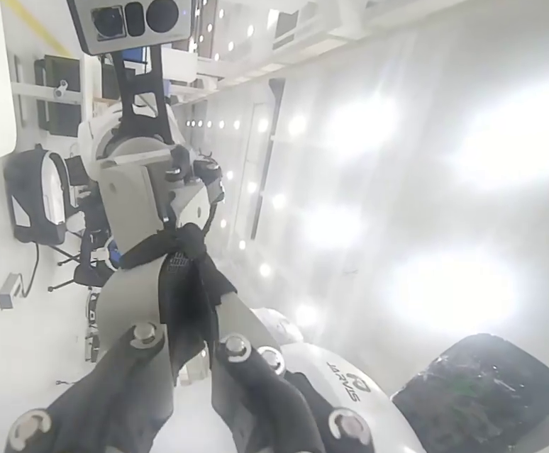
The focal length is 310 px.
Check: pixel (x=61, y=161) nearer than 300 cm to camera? yes
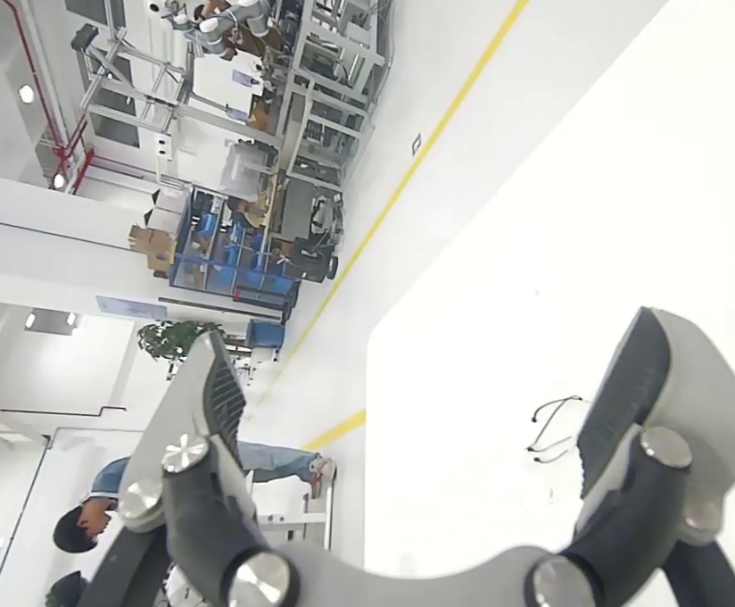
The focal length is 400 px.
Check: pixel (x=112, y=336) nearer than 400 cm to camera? no
